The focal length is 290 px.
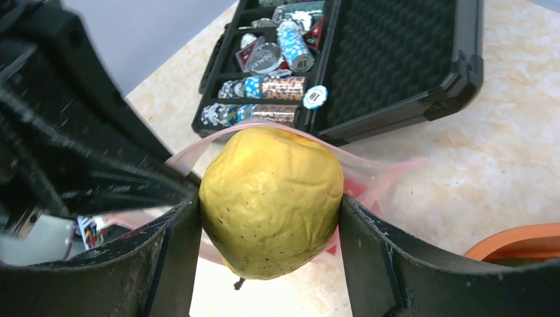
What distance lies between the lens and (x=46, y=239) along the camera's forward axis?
0.57m

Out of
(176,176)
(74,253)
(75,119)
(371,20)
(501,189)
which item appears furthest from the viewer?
(74,253)

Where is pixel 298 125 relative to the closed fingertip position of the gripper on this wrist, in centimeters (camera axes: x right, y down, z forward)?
(3.2, -7.3, 27.4)

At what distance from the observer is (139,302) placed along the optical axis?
71mm

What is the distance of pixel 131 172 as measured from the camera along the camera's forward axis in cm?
15.0

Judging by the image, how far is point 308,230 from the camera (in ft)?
0.40

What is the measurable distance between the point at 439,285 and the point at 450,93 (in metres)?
0.23

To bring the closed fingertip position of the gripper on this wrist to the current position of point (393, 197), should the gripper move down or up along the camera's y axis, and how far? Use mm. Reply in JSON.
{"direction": "down", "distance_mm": 31}

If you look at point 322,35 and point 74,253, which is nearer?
point 322,35

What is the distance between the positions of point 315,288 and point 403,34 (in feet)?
1.12

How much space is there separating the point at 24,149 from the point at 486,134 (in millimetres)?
469

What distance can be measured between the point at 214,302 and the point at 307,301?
0.14 m

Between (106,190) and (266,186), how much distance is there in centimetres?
9.7

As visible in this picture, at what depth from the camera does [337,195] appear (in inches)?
5.16

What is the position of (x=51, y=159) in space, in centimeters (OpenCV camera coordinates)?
(-10.8, 0.0, 13.3)

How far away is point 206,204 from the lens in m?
0.13

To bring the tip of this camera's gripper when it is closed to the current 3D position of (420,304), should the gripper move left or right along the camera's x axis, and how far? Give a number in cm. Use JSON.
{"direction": "right", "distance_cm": 3.5}

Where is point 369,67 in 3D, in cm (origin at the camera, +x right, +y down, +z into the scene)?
(11.9, -12.4, 38.0)

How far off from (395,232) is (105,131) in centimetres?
13.1

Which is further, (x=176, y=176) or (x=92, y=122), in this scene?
(x=176, y=176)

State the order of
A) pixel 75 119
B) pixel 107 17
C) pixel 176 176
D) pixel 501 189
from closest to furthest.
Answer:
pixel 75 119
pixel 176 176
pixel 501 189
pixel 107 17

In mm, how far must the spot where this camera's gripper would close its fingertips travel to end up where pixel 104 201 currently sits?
100

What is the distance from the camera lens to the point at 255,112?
1.432 ft

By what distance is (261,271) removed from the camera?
0.13 meters

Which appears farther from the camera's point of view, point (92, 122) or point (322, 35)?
point (322, 35)

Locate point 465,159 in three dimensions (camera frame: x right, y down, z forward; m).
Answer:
(0.249, -0.001, 0.379)

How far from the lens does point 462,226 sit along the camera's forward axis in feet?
1.15
